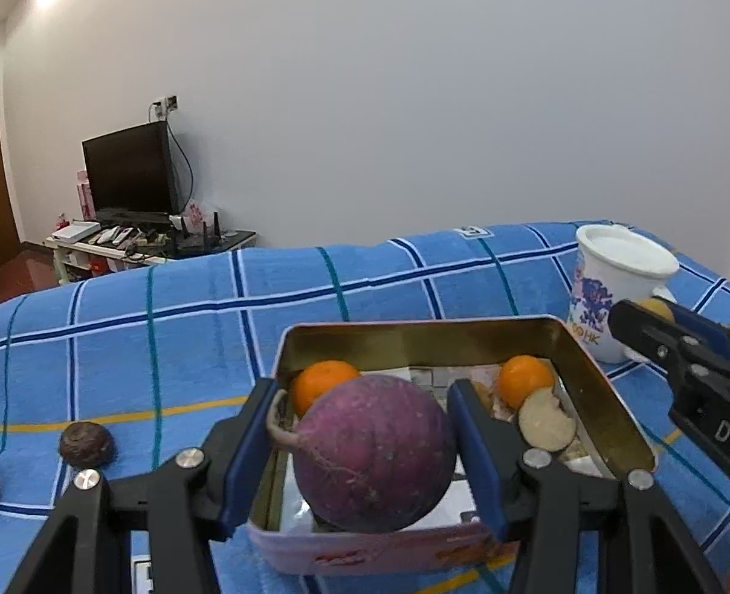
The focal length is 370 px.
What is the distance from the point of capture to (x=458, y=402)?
105 millimetres

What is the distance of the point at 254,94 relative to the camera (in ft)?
4.12

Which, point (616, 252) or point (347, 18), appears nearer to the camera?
point (616, 252)

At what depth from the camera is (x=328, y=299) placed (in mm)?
295

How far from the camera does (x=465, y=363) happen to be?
0.27m

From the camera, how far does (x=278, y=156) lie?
134.7 centimetres

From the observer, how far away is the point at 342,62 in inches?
43.16

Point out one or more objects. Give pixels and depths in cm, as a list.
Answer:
- open pink tin (423, 331): 25.1 cm
- blue checked cloth (164, 340): 25.5 cm
- round purple fruit (375, 455): 8.8 cm
- dark wrinkled fruit (85, 446): 16.8 cm

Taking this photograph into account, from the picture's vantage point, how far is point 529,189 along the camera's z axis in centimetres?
108.4

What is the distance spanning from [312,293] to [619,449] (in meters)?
0.25

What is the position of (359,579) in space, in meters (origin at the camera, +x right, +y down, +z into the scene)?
(-0.003, 0.134, 0.138)

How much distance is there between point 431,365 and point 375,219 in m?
1.11

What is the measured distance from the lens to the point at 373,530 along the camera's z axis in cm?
9.2

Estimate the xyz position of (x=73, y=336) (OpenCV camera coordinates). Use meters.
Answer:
(-0.242, 0.034, 0.235)

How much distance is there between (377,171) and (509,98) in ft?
1.71

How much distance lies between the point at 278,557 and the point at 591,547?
15.6cm

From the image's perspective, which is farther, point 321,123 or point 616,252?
point 321,123

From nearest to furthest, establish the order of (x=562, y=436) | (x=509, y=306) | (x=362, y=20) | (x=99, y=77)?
(x=562, y=436) → (x=509, y=306) → (x=362, y=20) → (x=99, y=77)
